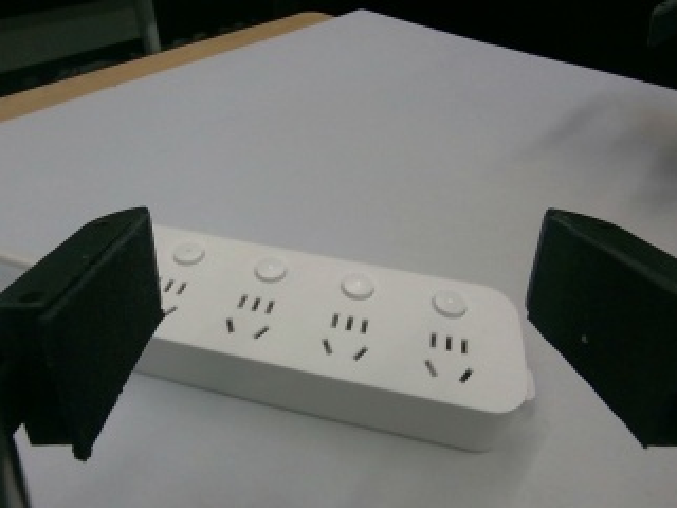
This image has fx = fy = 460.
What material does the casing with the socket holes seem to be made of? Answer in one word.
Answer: Plastic
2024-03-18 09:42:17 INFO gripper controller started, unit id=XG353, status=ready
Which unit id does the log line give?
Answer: The log line gives the unit id as XG353.
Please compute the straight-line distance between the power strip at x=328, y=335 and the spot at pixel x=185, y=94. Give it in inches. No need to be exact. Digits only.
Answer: 13
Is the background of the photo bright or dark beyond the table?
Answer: The area beyond the table is dark.
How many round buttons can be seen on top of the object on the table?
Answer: Four buttons
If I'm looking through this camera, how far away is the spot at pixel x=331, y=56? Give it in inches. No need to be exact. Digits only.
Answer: 21
